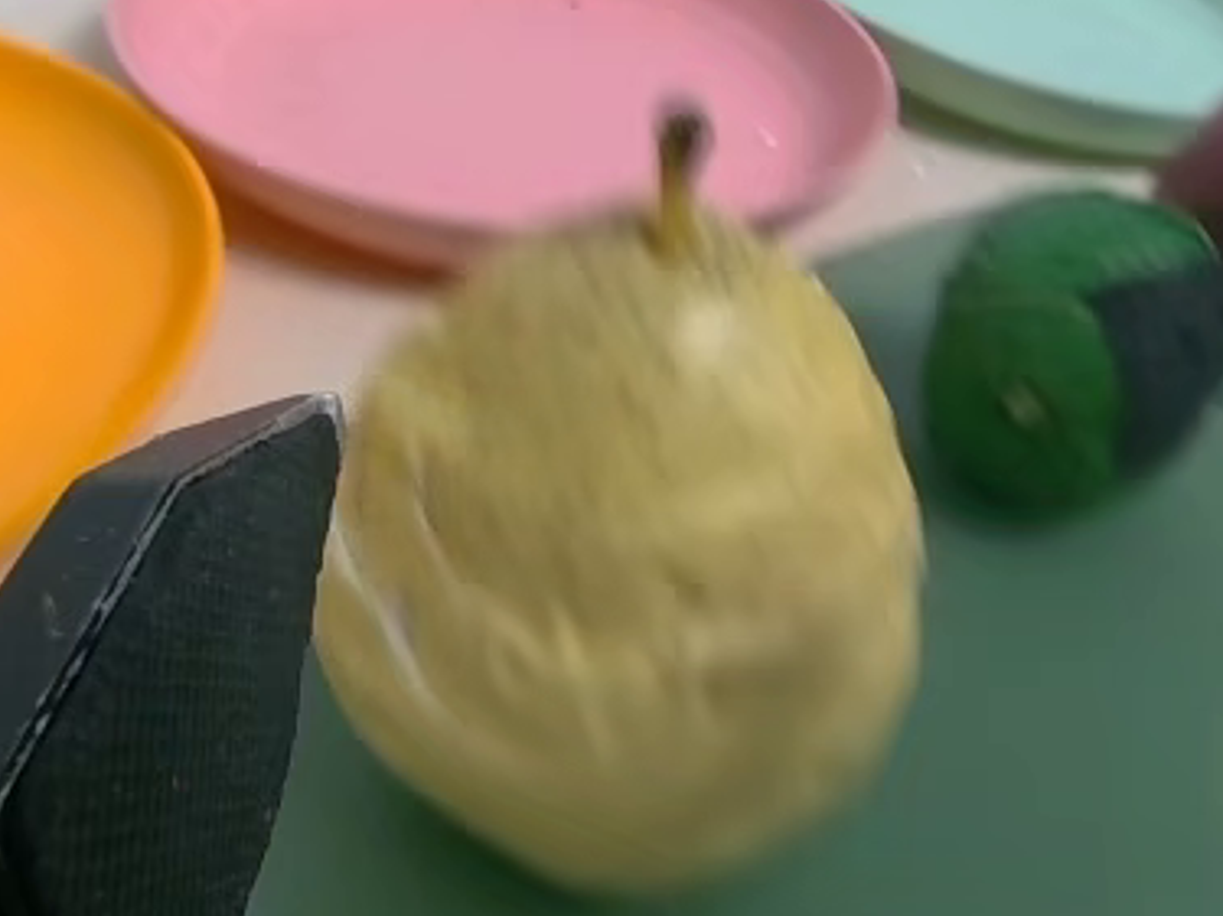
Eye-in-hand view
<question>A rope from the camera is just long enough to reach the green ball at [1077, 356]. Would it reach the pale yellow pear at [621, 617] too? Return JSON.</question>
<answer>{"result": "yes"}</answer>
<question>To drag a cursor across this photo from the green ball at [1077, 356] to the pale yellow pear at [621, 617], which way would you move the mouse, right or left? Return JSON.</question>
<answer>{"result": "left"}</answer>
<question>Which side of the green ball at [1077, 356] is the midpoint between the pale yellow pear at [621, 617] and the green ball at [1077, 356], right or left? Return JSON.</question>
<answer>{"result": "left"}</answer>
